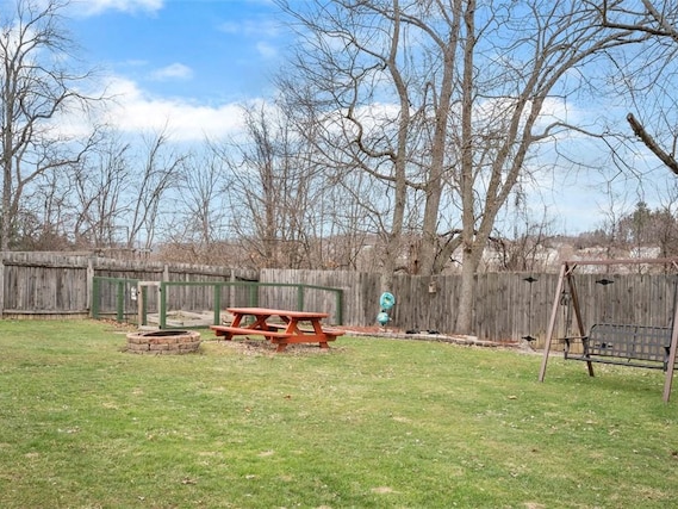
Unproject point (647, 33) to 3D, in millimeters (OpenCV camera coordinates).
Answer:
(2776, -1983, 5638)

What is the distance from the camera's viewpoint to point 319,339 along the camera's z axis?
11.6 meters

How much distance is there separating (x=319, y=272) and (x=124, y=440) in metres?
13.8

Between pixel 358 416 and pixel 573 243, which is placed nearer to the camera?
pixel 358 416

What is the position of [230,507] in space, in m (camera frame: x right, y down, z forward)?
(-0.62, 1.45, 3.65)

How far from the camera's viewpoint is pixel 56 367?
25.9 feet

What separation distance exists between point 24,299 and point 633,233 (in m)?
18.7

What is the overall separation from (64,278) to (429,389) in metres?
11.9

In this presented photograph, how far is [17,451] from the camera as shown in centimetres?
446

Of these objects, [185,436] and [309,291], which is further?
[309,291]

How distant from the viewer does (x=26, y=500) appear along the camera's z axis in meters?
3.63

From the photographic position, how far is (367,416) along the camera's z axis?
6120mm

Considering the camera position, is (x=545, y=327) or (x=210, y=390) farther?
(x=545, y=327)

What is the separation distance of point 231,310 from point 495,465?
8.15 meters

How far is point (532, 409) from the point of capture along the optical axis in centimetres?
680

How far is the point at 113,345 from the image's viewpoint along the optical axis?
1084cm

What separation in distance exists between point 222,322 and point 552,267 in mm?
11035

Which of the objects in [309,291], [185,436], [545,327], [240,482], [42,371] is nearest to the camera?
[240,482]

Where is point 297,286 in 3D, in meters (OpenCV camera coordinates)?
(-1.17, 0.90, 17.83)

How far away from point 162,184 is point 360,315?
48.1ft

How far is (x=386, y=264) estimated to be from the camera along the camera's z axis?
17.3 m

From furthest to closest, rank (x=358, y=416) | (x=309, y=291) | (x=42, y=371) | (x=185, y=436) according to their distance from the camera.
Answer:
(x=309, y=291) → (x=42, y=371) → (x=358, y=416) → (x=185, y=436)

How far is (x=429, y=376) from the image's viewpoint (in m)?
9.00
